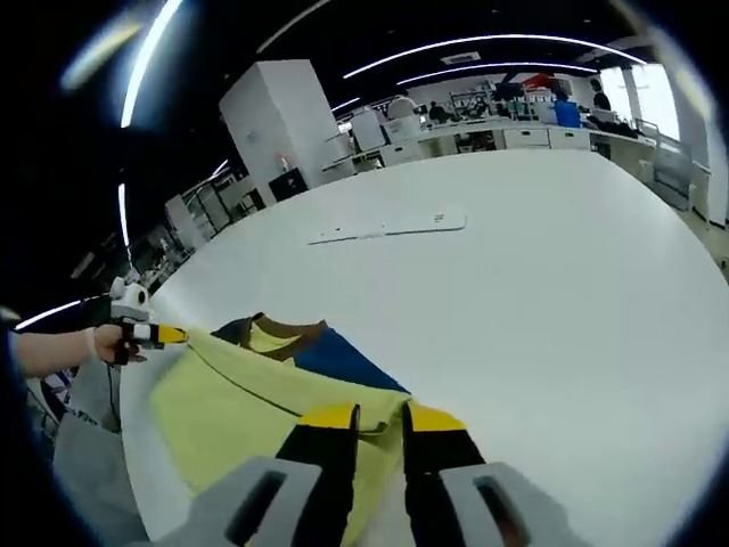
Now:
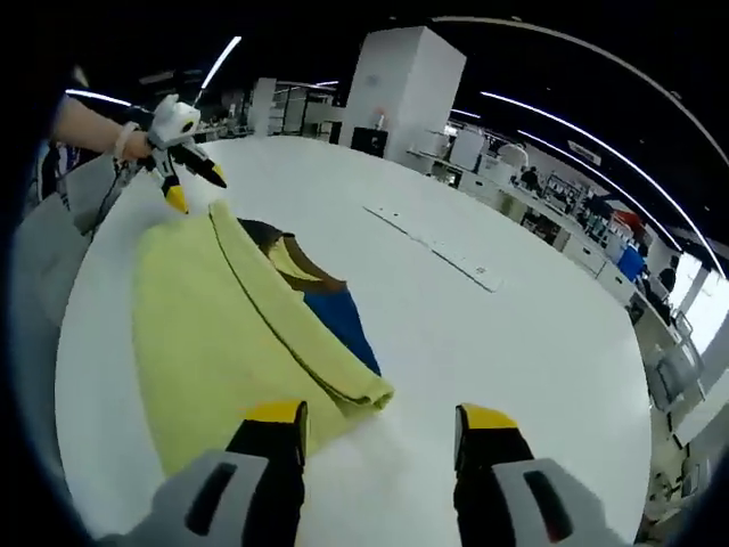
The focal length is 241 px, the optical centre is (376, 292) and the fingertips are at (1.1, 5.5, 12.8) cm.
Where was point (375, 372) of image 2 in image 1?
[389, 387]
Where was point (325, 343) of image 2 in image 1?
[331, 392]
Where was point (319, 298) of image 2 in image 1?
[307, 352]
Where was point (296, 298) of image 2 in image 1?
[288, 367]
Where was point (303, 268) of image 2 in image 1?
[282, 335]
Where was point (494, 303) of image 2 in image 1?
[473, 237]
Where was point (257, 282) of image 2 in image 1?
[251, 375]
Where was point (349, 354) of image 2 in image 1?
[356, 388]
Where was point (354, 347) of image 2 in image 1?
[359, 376]
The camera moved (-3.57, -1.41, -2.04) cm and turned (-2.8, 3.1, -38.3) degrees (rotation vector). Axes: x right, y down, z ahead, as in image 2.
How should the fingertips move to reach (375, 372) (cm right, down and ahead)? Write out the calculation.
Match in image 1: (389, 387)
Lens distortion: small
Corrected for the turn = (389, 387) rotated by (2.8, -3.1, 38.3) degrees = (320, 359)
Shift in x = 320 - 375 = -55 px
Pixels from centre = 320 - 376 = -56 px
Depth = (focal length · move right - pixels from centre · move ahead) / shift = (241 · (-3.57) - (-56) · (-2.04)) / (-55) = (-860.37 - 114.24) / (-55) = -974.61 / (-55) = 17.7 cm
Right of the camera ≈ -0.1 cm
Down from the camera ≈ 6.2 cm
Offset = (right, down, depth) - fingertips = (-0.1, 6.2, 17.7) - (1.1, 5.5, 12.8) = (-1.2, 0.7, 4.9) cm
Between the fingers? no
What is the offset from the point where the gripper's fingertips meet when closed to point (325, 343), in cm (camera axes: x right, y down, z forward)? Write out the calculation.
Match in image 1: (331, 392)
Lens distortion: too large to triangulate
Depth by eye ≈ 17.8 cm
Right of the camera ≈ -3.9 cm
Down from the camera ≈ 3.9 cm
Offset = (right, down, depth) - fingertips = (-3.9, 3.9, 17.8) - (1.1, 5.5, 12.8) = (-5.0, -1.6, 5.0) cm
Between the fingers? no
